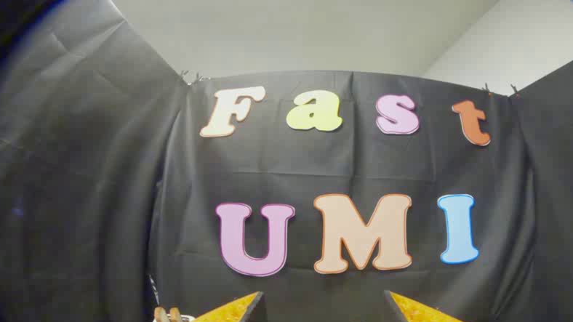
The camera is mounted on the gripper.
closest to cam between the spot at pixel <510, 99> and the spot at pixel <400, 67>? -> the spot at pixel <510, 99>
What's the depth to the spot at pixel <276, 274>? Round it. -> about 71 centimetres
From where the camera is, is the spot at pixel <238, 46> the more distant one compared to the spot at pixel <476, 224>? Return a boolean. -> true
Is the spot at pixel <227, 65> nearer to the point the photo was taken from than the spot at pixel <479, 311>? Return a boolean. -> false
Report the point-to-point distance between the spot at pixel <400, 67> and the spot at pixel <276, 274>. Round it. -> about 257 centimetres
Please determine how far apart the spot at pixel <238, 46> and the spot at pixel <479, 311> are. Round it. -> about 283 centimetres
